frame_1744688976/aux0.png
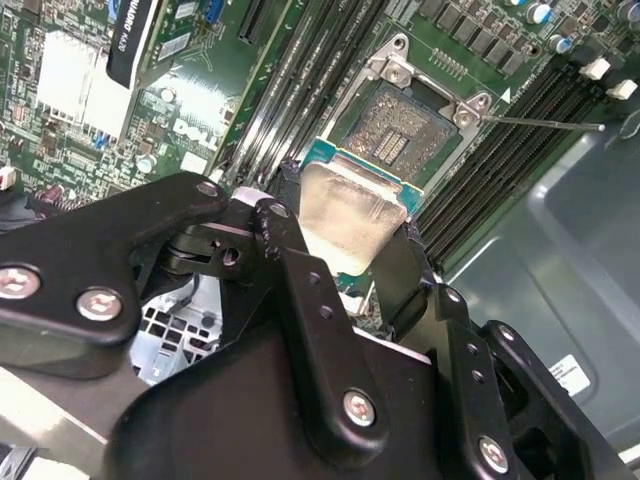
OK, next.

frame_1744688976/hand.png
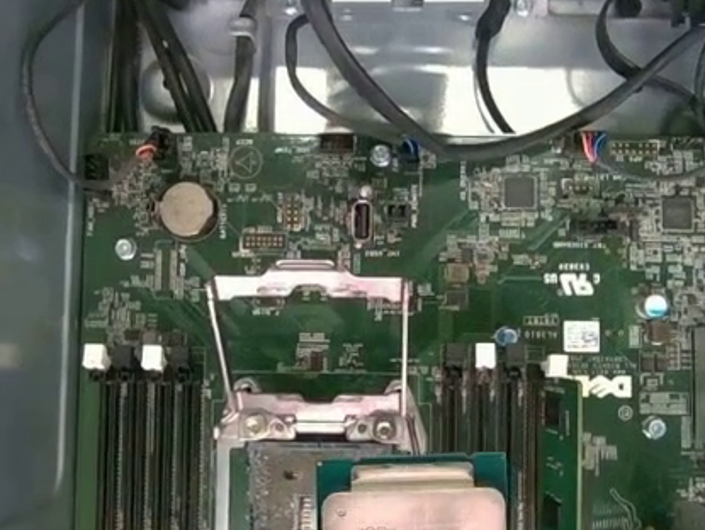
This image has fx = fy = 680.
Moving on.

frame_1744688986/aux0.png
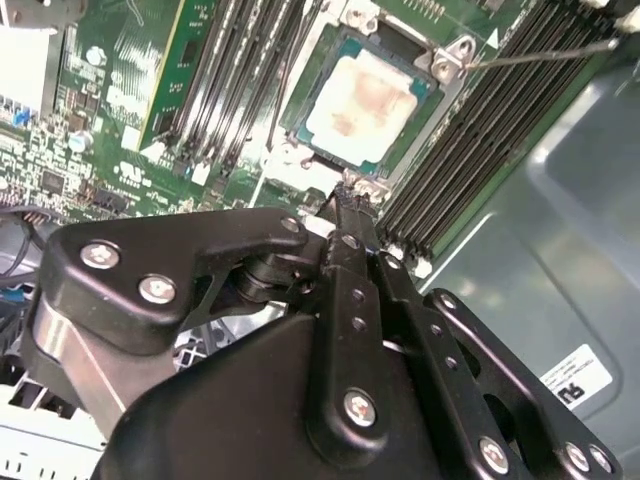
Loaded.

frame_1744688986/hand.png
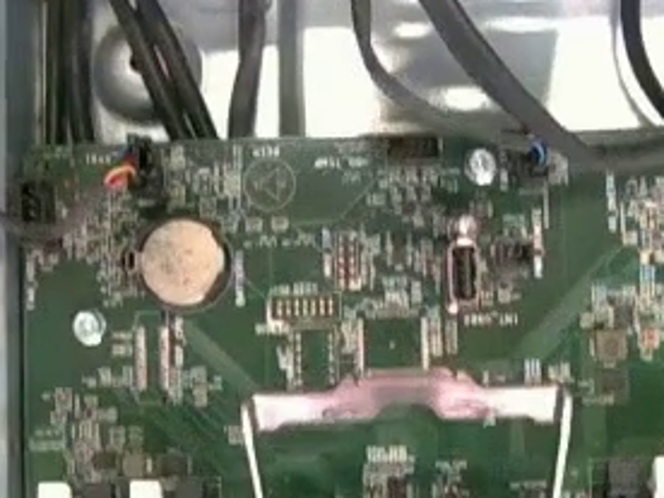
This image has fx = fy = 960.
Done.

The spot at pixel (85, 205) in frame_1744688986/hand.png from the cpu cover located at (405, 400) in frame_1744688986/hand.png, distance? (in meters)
0.084 metres
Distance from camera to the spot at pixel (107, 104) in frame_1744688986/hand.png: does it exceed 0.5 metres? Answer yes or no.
no
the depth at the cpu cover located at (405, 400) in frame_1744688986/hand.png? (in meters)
0.219 metres
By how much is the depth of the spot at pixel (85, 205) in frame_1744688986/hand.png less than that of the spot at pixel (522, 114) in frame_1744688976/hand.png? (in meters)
0.048 metres
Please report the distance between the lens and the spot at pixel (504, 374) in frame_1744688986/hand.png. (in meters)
0.222 metres
